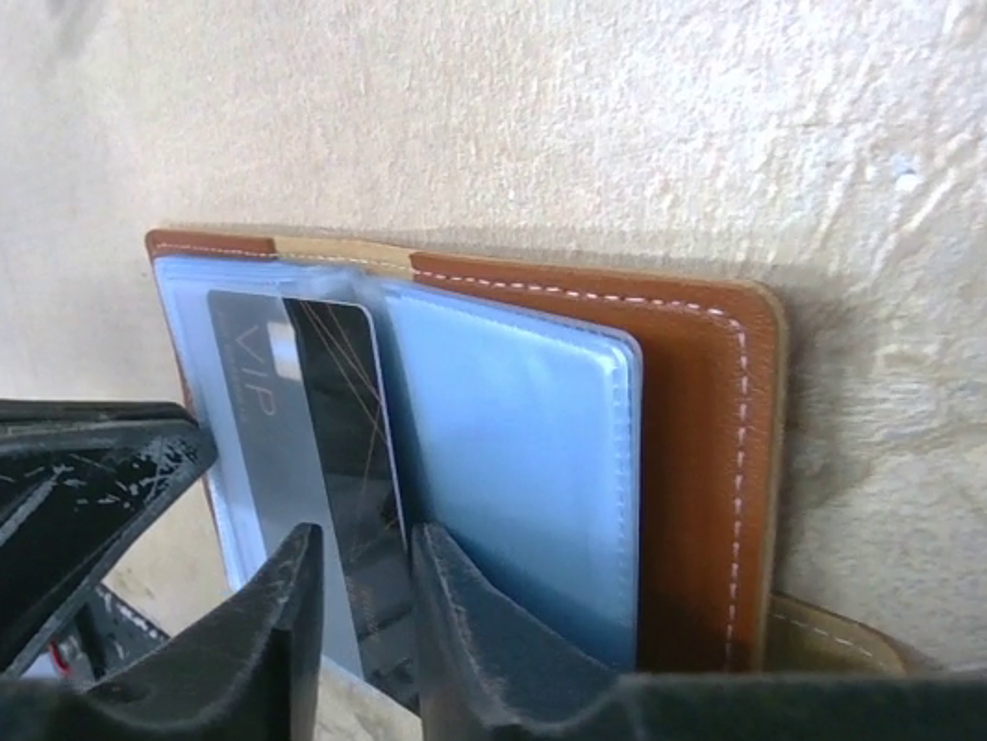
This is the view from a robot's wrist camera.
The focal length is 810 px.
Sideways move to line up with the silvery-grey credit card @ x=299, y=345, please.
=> 1.2 centimeters to the left.
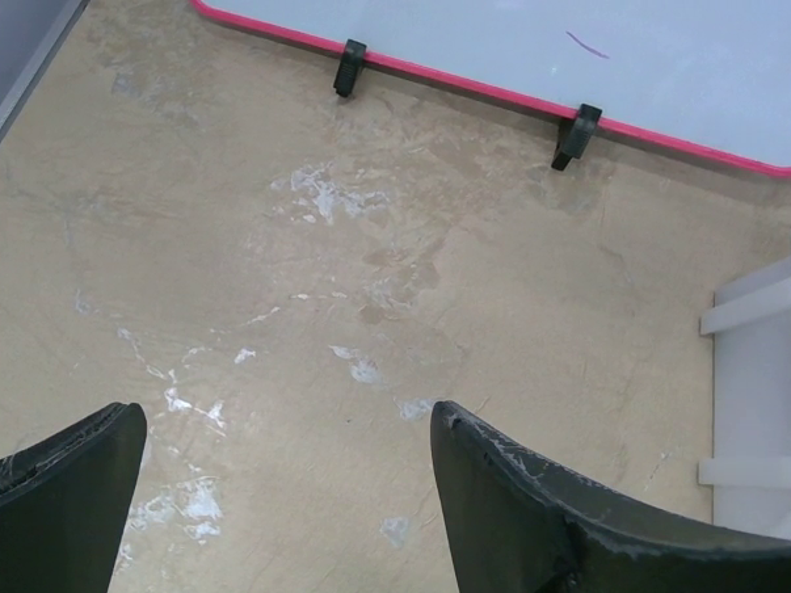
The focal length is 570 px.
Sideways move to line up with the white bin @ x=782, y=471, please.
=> 22.7 centimeters to the right.
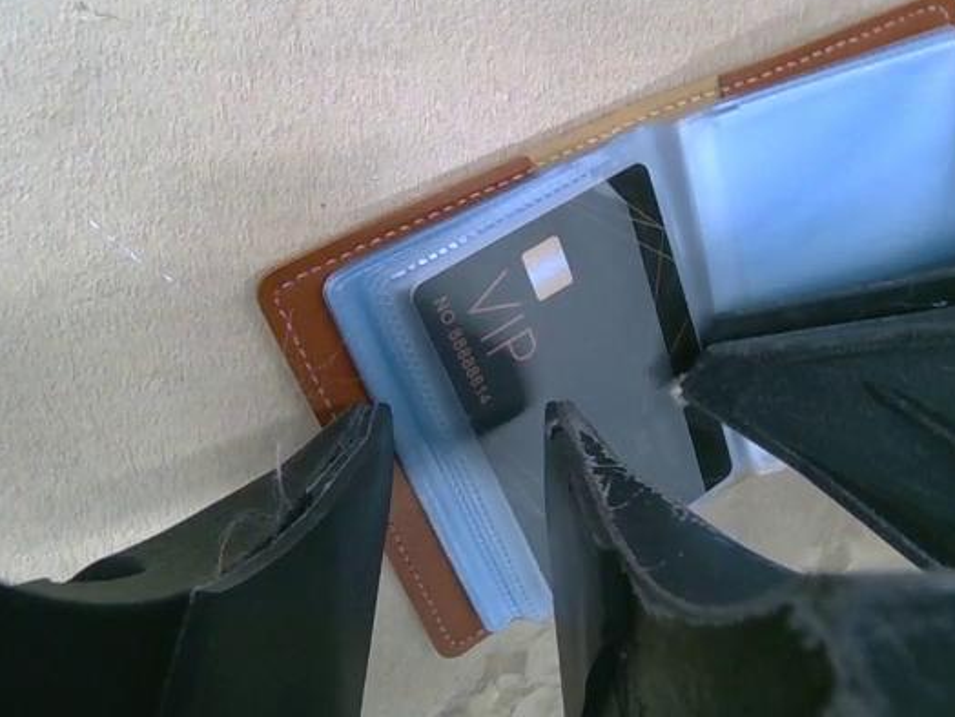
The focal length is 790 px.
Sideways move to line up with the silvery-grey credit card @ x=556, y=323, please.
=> 1.8 centimeters to the right.
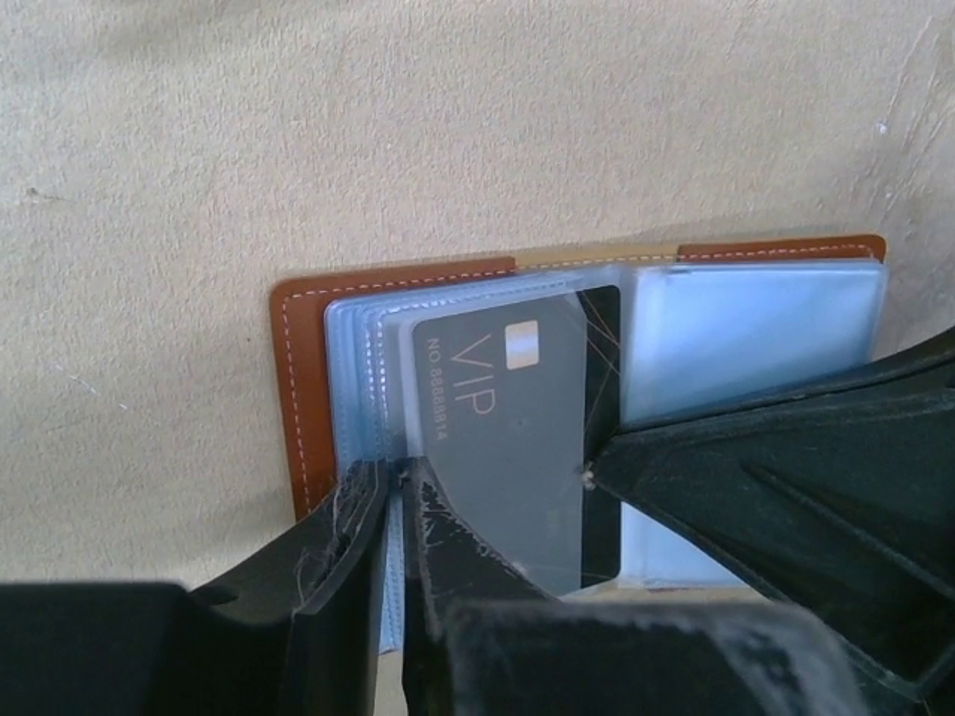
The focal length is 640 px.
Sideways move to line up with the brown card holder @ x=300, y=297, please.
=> 2.0 centimeters to the left.
